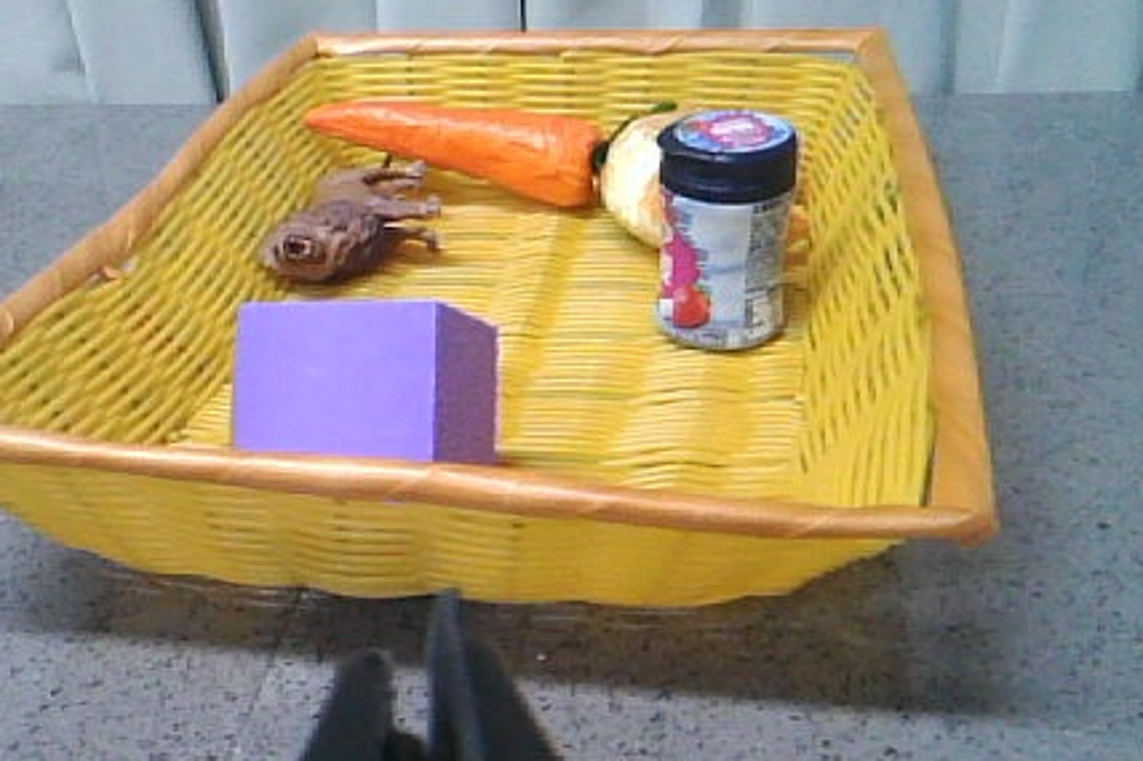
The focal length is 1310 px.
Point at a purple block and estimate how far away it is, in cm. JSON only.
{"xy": [359, 380], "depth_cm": 34.7}
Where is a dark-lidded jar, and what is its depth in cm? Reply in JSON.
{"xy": [727, 228], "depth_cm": 46.3}
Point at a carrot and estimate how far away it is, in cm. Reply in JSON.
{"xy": [460, 153], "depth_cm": 60.4}
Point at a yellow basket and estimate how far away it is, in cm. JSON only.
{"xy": [460, 503], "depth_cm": 31.7}
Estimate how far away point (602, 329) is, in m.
0.518
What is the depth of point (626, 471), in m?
0.429
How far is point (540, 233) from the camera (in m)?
0.595
